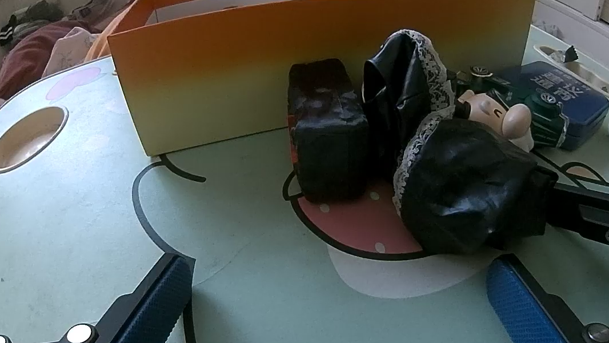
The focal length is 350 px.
Q1. Check whether the black pouch at (328, 141) measures more than 1.7 in from side to side.
Options: Yes | No
A1. No

Q2. Which is the more distant of the pale green table at (53, 175) and the black pouch at (328, 141)?
Options: the black pouch | the pale green table
A2. the pale green table

Q3. how far apart the pale green table at (53, 175) and the black pouch at (328, 141)
Options: 11.7 in | 6.5 in
A3. 6.5 in

